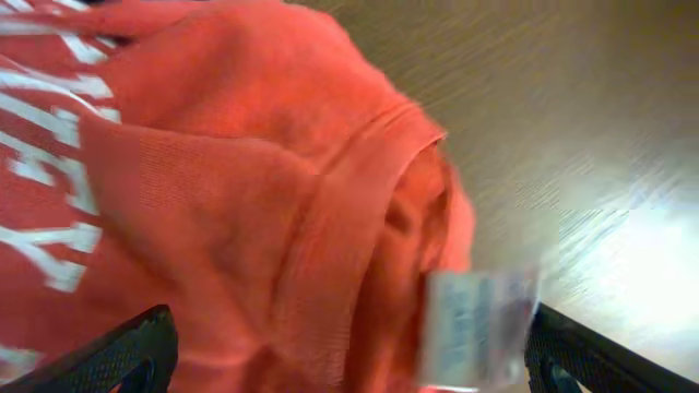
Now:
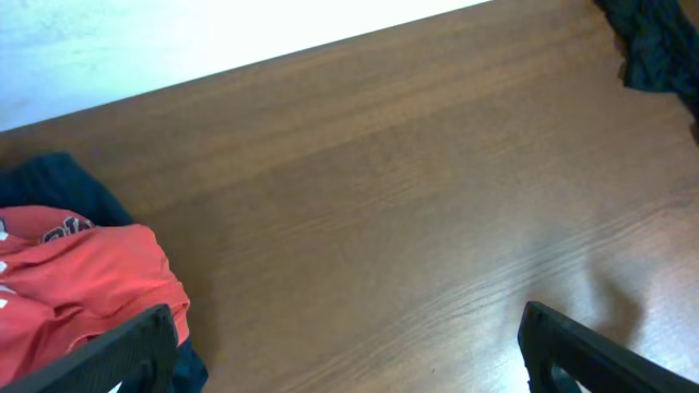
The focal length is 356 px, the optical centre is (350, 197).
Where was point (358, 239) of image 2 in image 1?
[592, 45]
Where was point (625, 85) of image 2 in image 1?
out of view
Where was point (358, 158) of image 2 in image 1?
out of view
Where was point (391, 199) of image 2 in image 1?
out of view
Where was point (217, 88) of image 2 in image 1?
out of view
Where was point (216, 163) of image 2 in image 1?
out of view
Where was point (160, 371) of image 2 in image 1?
on the gripper
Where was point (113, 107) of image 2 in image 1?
out of view
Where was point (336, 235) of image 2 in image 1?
[561, 42]
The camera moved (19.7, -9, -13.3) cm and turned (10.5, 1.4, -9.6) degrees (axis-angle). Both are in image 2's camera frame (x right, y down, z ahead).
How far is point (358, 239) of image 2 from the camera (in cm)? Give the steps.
In image 1: (592, 45)
Lens distortion: small
With the camera's turn undone = (592, 45) rotated by (-10.5, -1.4, 9.6) degrees = (584, 157)
Parallax in x = 584 − 358 = 226 px
Pixels from centre = 584 − 350 = 234 px
Depth = (focal length × move right − pixels from centre × move ahead) / parallax = (356 × 19.7 − 234 × (-13.3)) / 226 = (7013.2 − (-3112.2)) / 226 = 10125.4 / 226 = 44.8 cm
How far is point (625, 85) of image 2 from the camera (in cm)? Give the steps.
In image 1: out of view, so can't triangulate
Depth ≈ 58.1 cm
